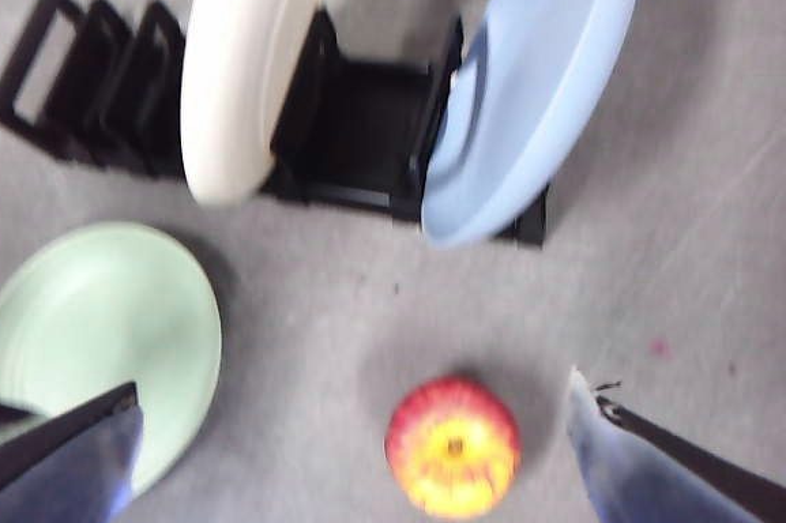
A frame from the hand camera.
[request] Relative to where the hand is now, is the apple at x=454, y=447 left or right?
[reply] right
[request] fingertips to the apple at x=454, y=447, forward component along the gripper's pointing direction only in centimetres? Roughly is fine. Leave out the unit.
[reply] 14
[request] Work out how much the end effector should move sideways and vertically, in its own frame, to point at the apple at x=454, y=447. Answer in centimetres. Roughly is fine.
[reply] right 5, down 12
